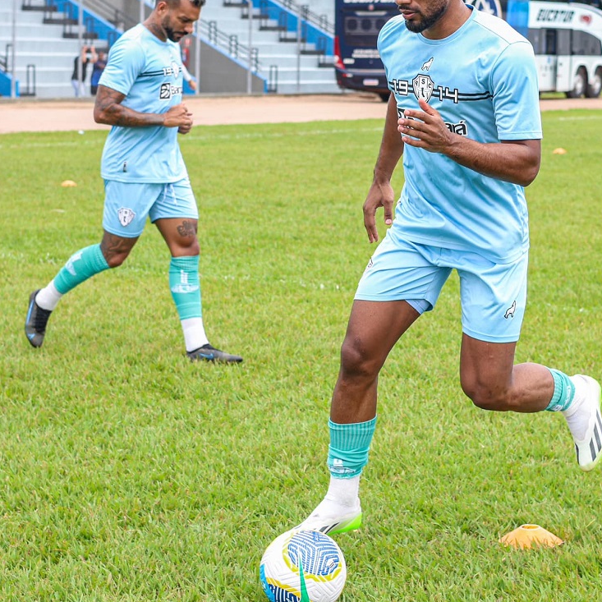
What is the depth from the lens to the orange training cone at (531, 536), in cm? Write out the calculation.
Edge pixels: (499, 541), (563, 541)
Actual size parallel to the image plane ≈ 21.8 cm
Size in pixels = 563 - 499 = 64 px
Focal length ≈ 1150 px
Distance from the camera = focal length * actual size / size in pixels = 1150 * 21.8 / 64 = 391.7 cm
